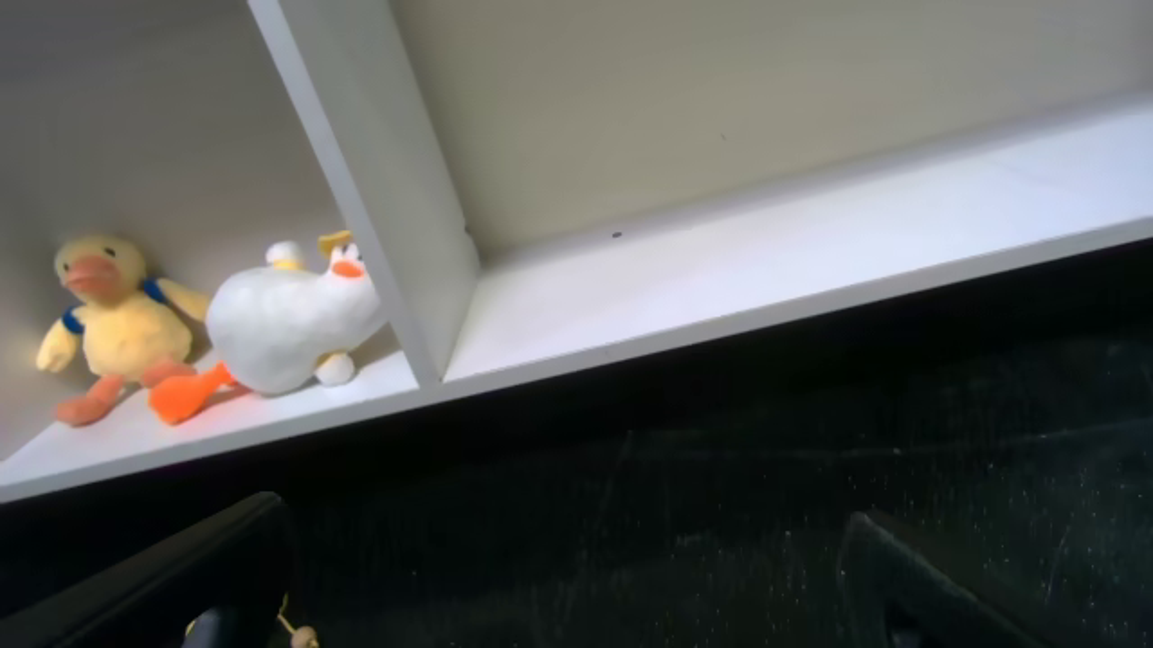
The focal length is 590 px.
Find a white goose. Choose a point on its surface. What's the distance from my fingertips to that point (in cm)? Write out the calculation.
Where the fingertips would meet: pixel (575, 510), depth ≈ 9.9 cm
White goose: pixel (287, 323), depth ≈ 33.0 cm
Ahead = object depth - fingertip depth = 33.0 - 9.9 = 23.1 cm
Right of the fingertips ≈ -16.1 cm
Down from the fingertips ≈ -3.4 cm
Distance = sqrt(ahead^2 + right^2 + down^2) = sqrt(23.1^2 + (-16.1)^2 + (-3.4)^2) = 28.4 cm
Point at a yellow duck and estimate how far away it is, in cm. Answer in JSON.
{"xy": [108, 308], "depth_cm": 41.1}
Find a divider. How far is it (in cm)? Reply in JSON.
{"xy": [368, 180], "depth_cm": 29.2}
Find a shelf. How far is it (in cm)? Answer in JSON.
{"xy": [813, 252], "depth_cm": 34.4}
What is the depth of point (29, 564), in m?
0.434
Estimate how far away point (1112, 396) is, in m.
0.307
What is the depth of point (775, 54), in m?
0.439
